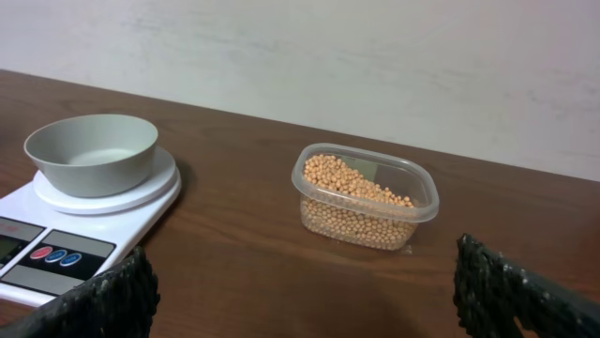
> What distance is the scale at (69, 235) from the robot's fingertips in centimeters? Reply in plain English.
28.4 cm away.
> In 3D, how far are the fingertips from the bowl at (90, 150) in centimeters? Reply in plain English.
36.8 cm from the fingertips.
